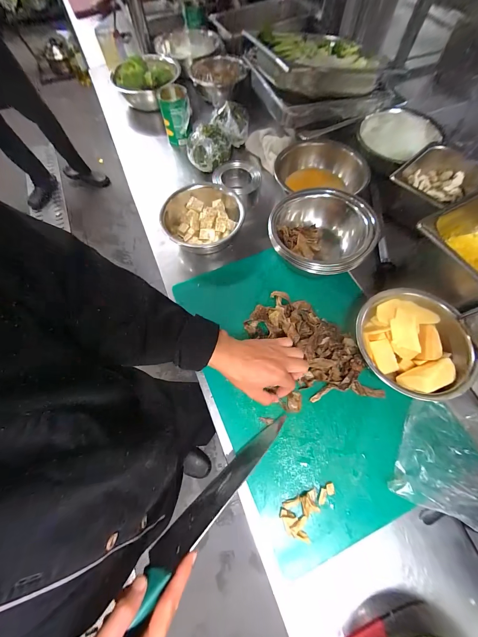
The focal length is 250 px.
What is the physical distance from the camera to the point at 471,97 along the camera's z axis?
2.782ft

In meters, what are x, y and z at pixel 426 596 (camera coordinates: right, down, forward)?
(0.250, 0.371, 0.335)

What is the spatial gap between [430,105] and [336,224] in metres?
0.822

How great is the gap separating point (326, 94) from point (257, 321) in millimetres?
565

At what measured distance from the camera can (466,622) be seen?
324 mm

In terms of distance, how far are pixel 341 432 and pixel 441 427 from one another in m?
0.149

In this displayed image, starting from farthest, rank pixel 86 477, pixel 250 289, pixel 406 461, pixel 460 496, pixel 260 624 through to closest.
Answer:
pixel 260 624
pixel 250 289
pixel 406 461
pixel 460 496
pixel 86 477

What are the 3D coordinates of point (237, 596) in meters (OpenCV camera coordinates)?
(-0.006, 1.038, 0.935)

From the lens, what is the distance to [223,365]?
36.0 cm

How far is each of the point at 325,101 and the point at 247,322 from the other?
56.8 centimetres

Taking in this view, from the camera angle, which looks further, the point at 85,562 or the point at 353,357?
the point at 353,357

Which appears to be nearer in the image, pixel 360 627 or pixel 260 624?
pixel 360 627

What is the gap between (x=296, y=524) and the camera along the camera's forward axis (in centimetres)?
34.6

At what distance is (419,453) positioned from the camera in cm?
37.2

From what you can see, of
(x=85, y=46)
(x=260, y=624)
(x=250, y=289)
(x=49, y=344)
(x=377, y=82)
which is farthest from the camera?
(x=85, y=46)

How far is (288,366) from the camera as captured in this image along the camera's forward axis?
1.212 ft

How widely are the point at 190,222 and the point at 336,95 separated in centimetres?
45.6

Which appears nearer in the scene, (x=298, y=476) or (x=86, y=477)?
(x=86, y=477)

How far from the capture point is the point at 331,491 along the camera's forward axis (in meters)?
0.364

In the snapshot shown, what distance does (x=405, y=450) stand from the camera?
0.383 metres

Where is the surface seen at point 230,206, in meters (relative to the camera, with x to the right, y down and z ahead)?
(-0.020, -0.270, 0.605)

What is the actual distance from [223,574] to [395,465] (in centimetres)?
101.4

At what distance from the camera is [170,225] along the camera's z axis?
62.7cm
